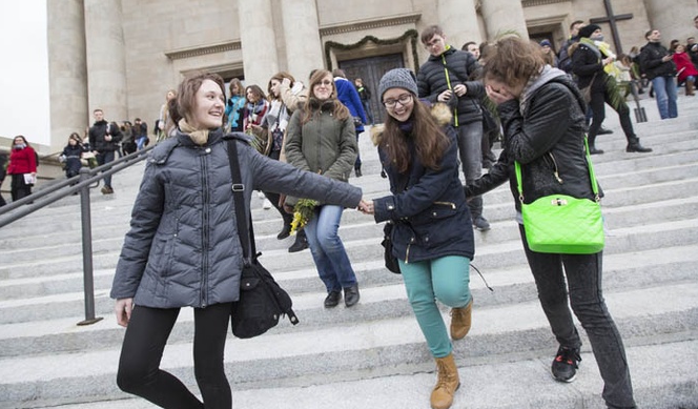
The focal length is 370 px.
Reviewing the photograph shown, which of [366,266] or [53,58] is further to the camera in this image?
[53,58]

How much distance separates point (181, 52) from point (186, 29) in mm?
1053

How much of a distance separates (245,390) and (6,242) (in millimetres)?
5739

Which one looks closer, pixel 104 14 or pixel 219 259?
pixel 219 259

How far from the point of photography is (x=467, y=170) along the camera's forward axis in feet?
14.0

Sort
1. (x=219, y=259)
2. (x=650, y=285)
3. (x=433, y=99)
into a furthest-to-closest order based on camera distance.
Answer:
1. (x=433, y=99)
2. (x=650, y=285)
3. (x=219, y=259)

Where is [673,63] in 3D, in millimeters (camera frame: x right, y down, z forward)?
(6724, -2919, 7739)

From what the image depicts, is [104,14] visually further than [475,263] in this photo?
Yes

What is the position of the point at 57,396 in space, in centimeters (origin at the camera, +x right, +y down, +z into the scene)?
(-219, 144, 279)

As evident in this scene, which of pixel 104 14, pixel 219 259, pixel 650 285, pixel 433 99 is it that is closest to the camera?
pixel 219 259

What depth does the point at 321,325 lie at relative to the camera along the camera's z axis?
323 cm

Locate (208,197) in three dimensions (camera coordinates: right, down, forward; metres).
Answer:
(-0.67, -0.03, 1.77)

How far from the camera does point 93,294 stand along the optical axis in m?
3.55

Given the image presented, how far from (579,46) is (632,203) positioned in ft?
8.48

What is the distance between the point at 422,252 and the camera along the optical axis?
83.3 inches

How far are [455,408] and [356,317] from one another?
1219 millimetres

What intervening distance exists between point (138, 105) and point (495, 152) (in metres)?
14.3

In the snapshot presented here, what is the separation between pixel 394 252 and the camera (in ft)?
7.40

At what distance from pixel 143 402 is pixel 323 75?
9.68 ft

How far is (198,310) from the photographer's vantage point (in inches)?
67.8

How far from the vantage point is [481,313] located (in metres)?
3.04

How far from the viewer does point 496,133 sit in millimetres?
5465

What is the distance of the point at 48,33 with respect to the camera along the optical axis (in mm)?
13628
